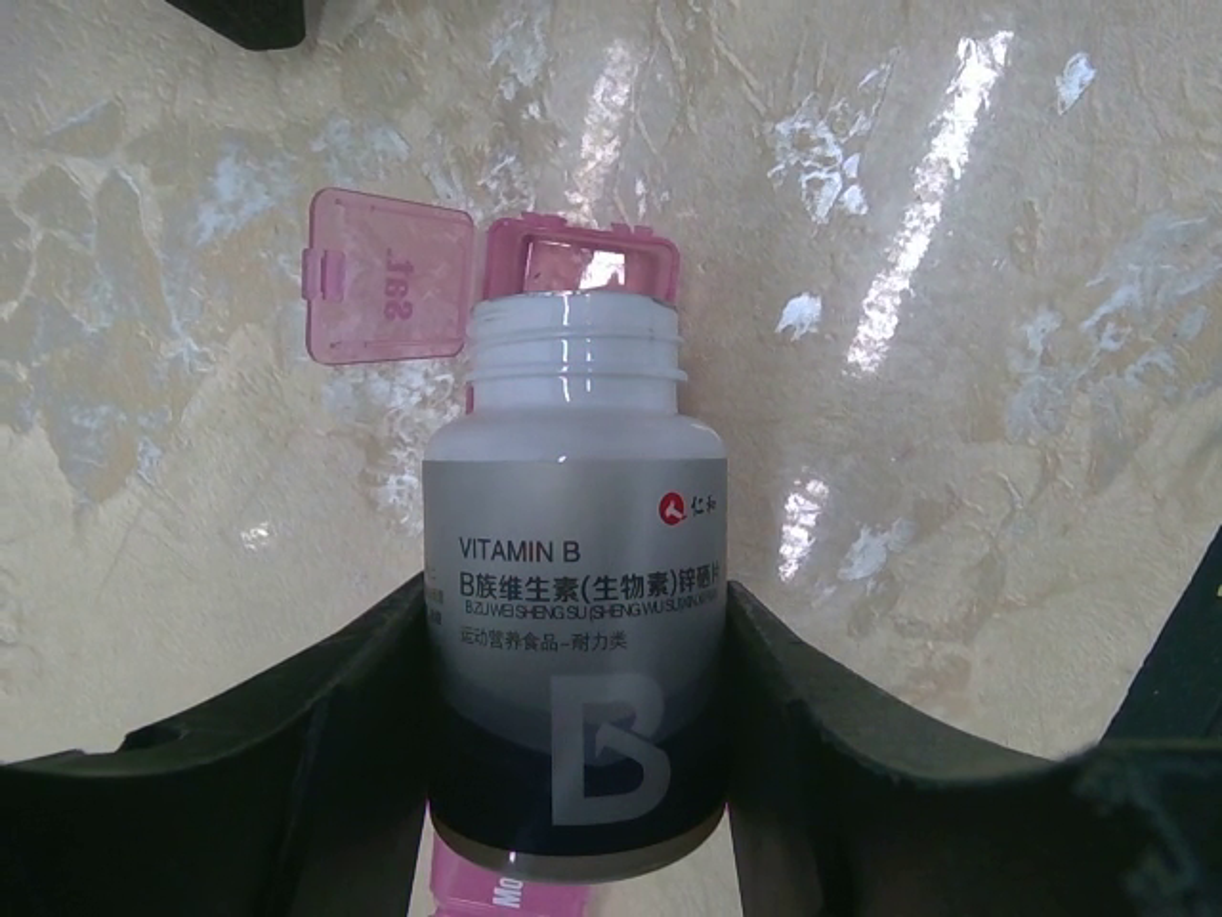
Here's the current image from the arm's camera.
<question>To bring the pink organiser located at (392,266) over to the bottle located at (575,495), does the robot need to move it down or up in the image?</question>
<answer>down</answer>
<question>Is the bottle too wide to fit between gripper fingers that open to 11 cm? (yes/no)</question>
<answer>No.</answer>
